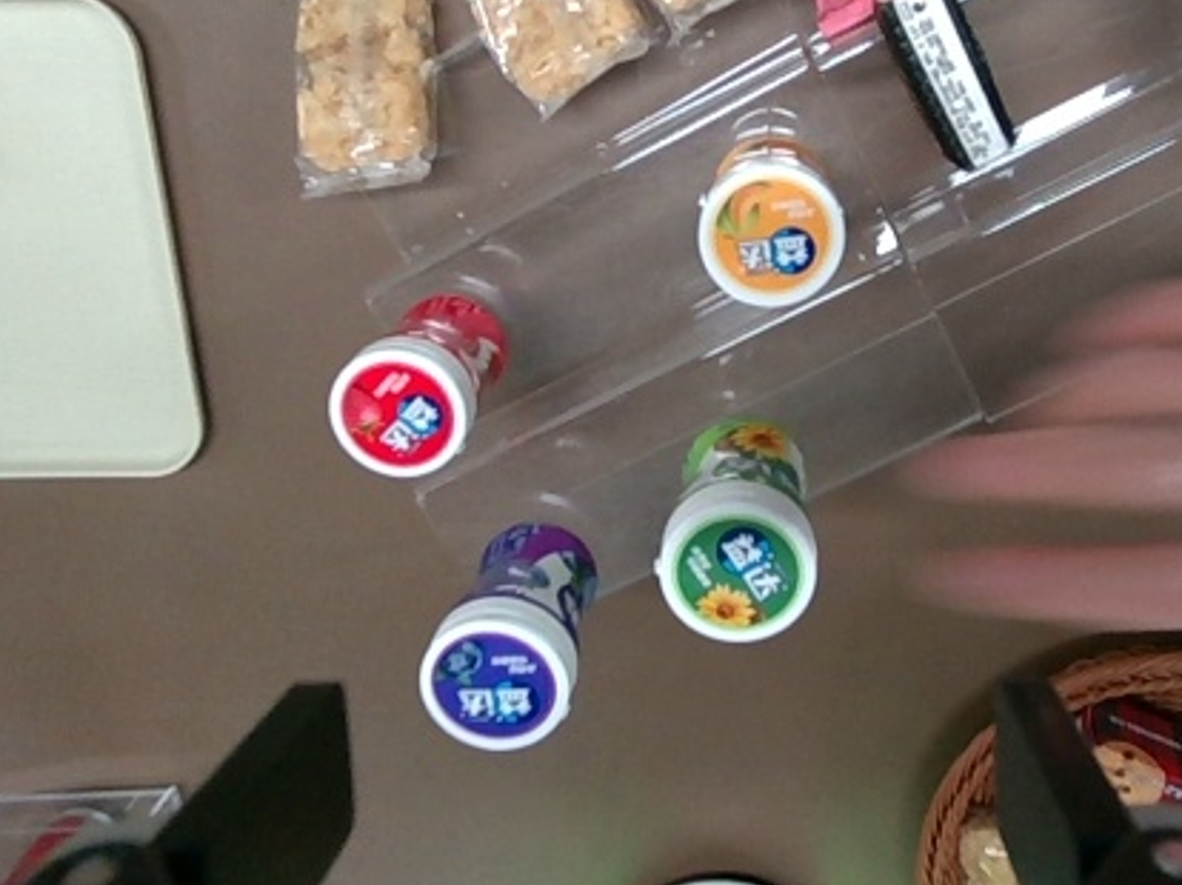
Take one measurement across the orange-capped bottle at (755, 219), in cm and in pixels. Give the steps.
True size ≈ 5.3 cm
Edges: (701, 245), (830, 184)
Size in the image = √((830 − 701)² + (245 − 184)²) = 143 px
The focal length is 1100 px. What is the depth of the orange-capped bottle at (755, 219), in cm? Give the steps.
Depth = focal length × true size ÷ size in the image = 1100 × 5.3 ÷ 143 = 40.8 cm
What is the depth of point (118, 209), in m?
0.589
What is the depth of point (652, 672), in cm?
65.7
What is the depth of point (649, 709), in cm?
66.5
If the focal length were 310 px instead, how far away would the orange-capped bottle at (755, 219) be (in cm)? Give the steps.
Depth = focal length × true size ÷ size in the image = 310 × 5.3 ÷ 143 = 11.5 cm
